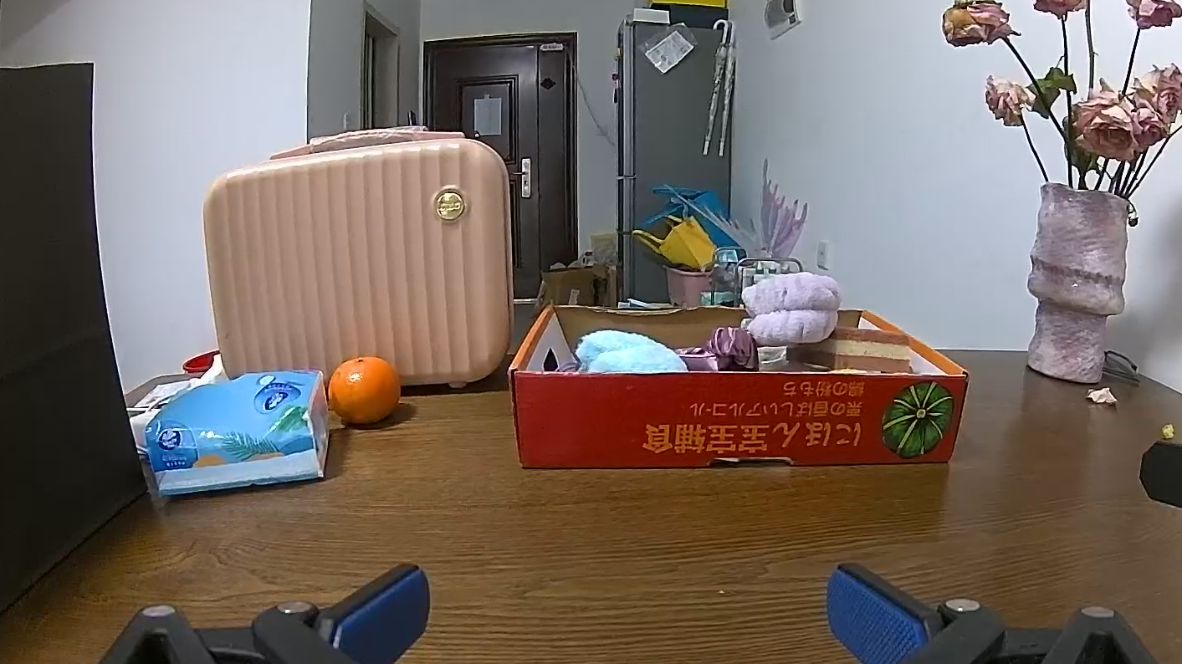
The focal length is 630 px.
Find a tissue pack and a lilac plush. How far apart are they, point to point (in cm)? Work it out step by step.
Tissue pack: pixel (237, 433), depth ≈ 36.8 cm
Lilac plush: pixel (791, 298), depth ≈ 43.8 cm
Difference in the image plane ≈ 39.7 cm
Depth difference = 43.8 - 36.8 = 7.0 cm
Straight-line distance = sqrt(difference in the image plane^2 + depth difference^2) = sqrt(39.7^2 + 7.0^2) = 40.3 cm
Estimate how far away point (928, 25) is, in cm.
113.4
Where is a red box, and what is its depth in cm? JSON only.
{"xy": [736, 420], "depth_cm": 41.4}
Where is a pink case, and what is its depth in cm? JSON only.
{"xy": [357, 258], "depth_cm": 51.4}
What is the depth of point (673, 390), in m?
0.41
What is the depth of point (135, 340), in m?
2.44
